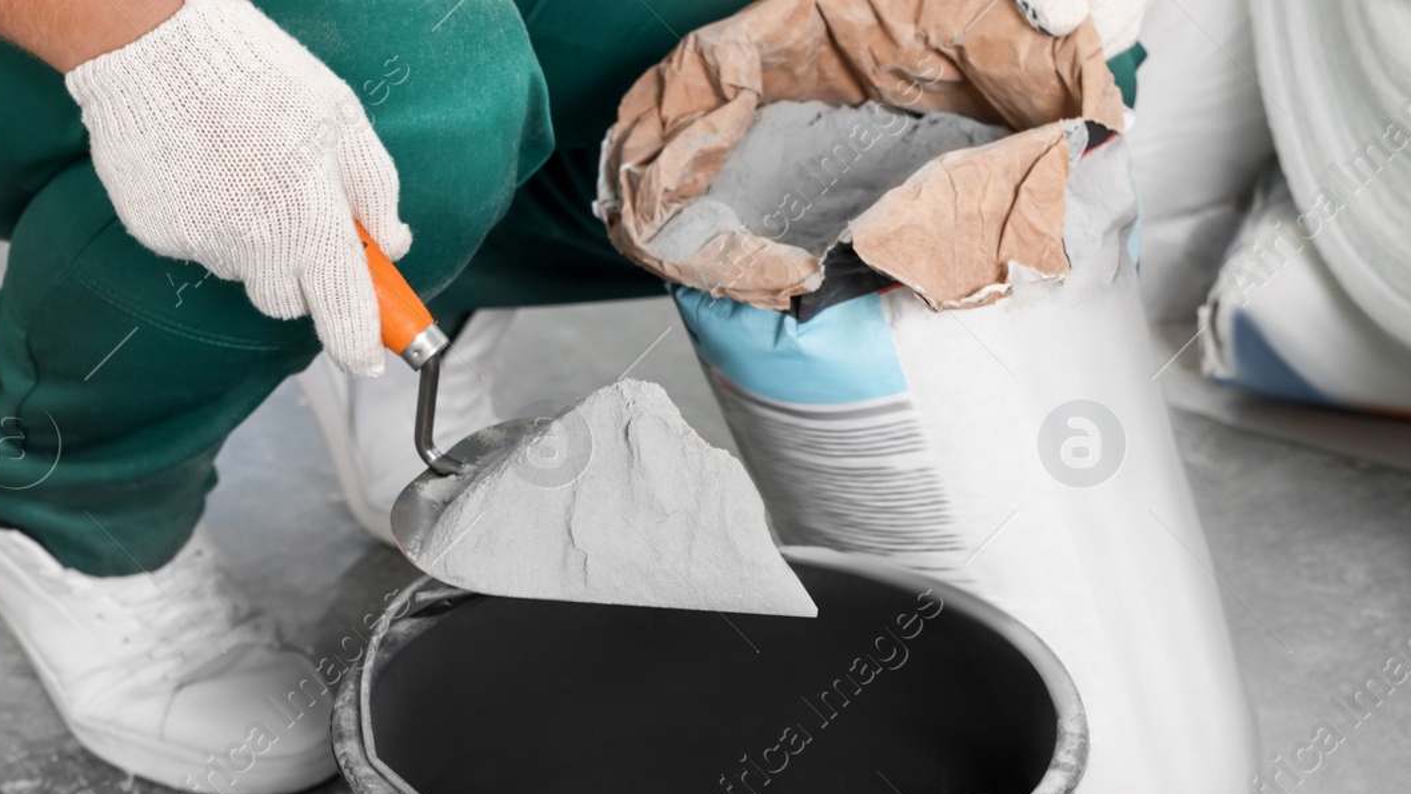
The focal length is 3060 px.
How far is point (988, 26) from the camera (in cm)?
142.6
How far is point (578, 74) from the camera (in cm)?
156.9
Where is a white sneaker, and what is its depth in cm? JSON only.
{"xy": [151, 661], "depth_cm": 161.6}
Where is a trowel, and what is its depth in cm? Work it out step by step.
Position in the image: (580, 495)
Edges: (379, 334), (815, 607)
Span in pixels = √((815 − 379)² + (607 − 334)²) = 514 px
True span ≈ 21.0 cm
Depth = focal length × true span ÷ span in pixels = 3060 × 21.0 ÷ 514 = 125.0 cm
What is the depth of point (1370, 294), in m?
1.781
